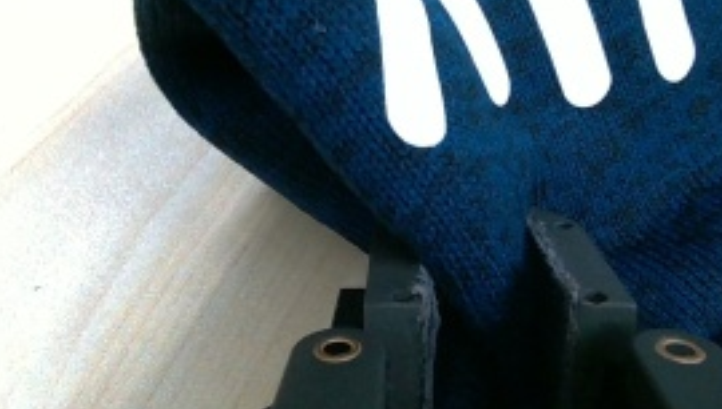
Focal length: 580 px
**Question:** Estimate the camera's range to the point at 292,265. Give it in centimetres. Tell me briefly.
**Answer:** From the viewpoint of this photo, the point at 292,265 is 13.4 cm away.

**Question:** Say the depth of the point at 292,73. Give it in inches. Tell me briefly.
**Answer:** The distance between the lens and the point at 292,73 is 3.2 in.

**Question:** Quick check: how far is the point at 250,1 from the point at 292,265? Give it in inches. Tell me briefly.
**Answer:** Measured in 3D, the distance from the point at 250,1 to the point at 292,265 is 2.7 in.

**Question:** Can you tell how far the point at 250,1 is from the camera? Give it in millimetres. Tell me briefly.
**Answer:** Measured from the camera, the point at 250,1 is 79 mm away.

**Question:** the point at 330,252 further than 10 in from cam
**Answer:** No.

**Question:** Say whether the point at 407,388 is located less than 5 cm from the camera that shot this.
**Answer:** No.

